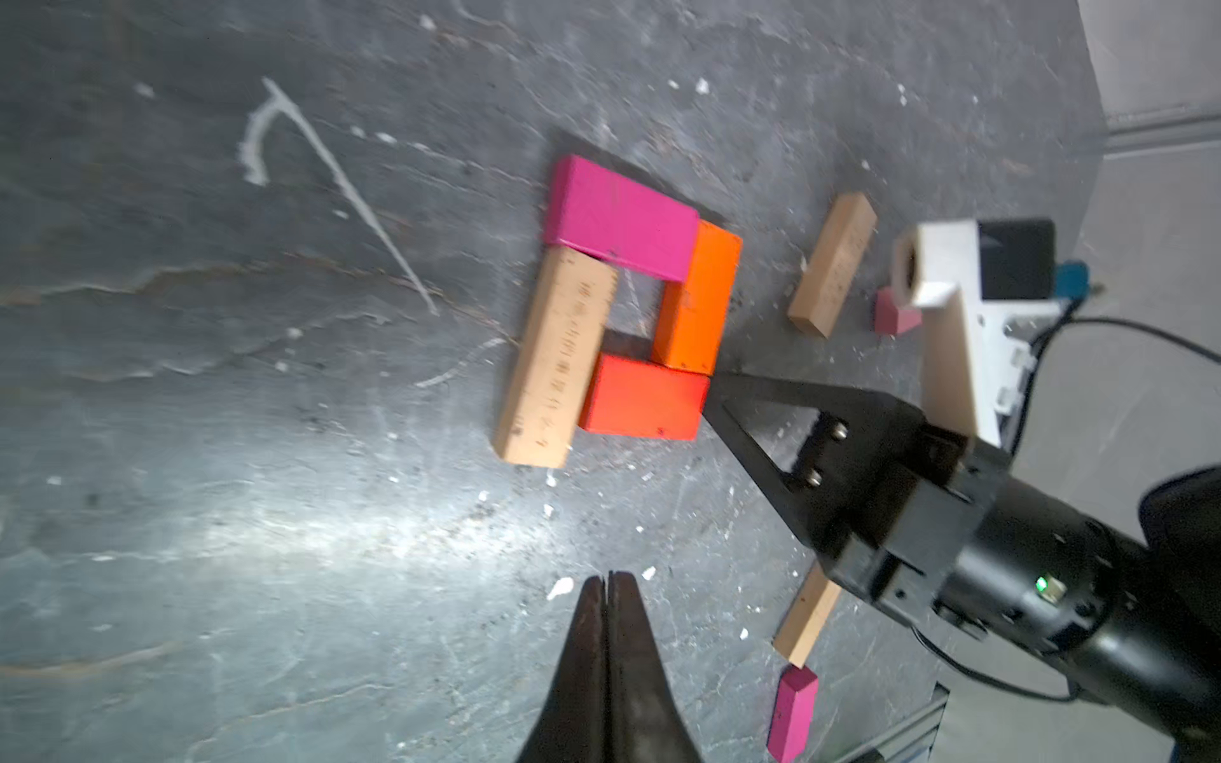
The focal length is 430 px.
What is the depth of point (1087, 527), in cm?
15.8
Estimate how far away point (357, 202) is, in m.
0.13
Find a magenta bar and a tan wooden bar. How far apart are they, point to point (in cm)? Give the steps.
Magenta bar: pixel (620, 220), depth ≈ 15.8 cm
Tan wooden bar: pixel (557, 360), depth ≈ 15.5 cm
Difference across the image ≈ 5.3 cm
Depth difference = 15.8 - 15.5 = 0.3 cm
Distance = sqrt(difference across the image^2 + depth difference^2) = sqrt(5.3^2 + 0.3^2) = 5.3 cm
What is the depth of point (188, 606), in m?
0.12
